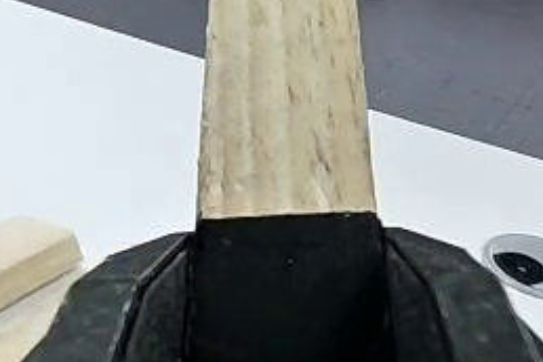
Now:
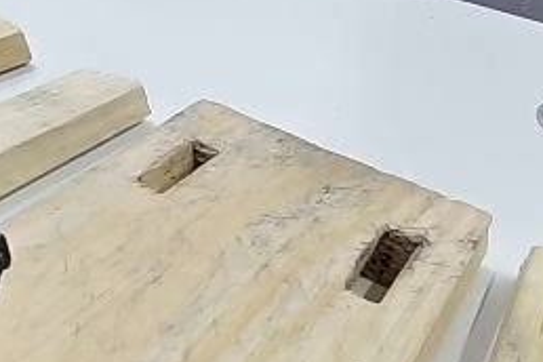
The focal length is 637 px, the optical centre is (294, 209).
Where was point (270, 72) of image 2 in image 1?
hidden
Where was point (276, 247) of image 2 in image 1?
out of view
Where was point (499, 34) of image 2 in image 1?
[456, 162]
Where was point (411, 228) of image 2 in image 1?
out of view
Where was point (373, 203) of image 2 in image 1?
out of view
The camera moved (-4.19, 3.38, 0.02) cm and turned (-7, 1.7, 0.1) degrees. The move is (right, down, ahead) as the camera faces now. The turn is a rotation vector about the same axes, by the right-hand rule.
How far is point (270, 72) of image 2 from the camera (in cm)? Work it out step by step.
Match in image 1: hidden, so can't triangulate
Estimated depth: about 36.7 cm
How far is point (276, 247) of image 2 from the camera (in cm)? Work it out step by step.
Match in image 1: out of view, so can't triangulate
Estimated depth: about 21.5 cm
